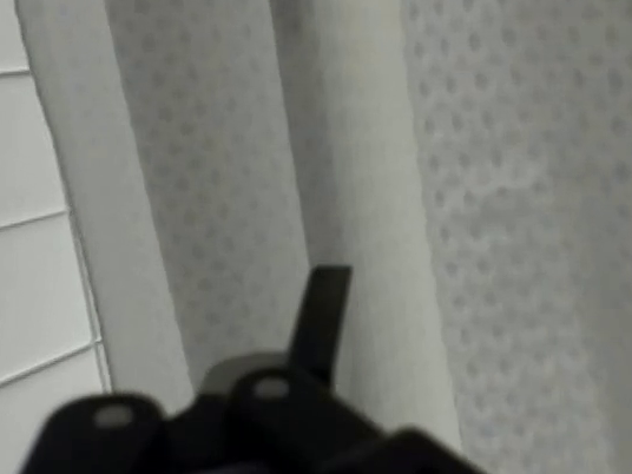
How much is the distance from the spot at pixel [146, 271] to the spot at pixel [100, 33]? I need it in metres. No need to be exact.

The distance separating the spot at pixel [146, 271] and the spot at pixel [100, 33] is roughly 0.07 metres.

Let me know the depth of the spot at pixel [100, 33]. I need it in metres. No need to be exact.

The spot at pixel [100, 33] sits 0.25 metres from the camera.

How far from the camera would you say the spot at pixel [575, 18] is? I need it in metres. No need to be exact.

The spot at pixel [575, 18] appears at a camera distance of 0.18 metres.

What's the distance to the spot at pixel [168, 113] from the camera position? I need it in metres. No need to be exact.

From the viewpoint of this photo, the spot at pixel [168, 113] is 0.23 metres away.

Can you tell how far the spot at pixel [146, 271] is from the camera? I need it in metres. No need to be exact.

The camera depth at the spot at pixel [146, 271] is 0.27 metres.

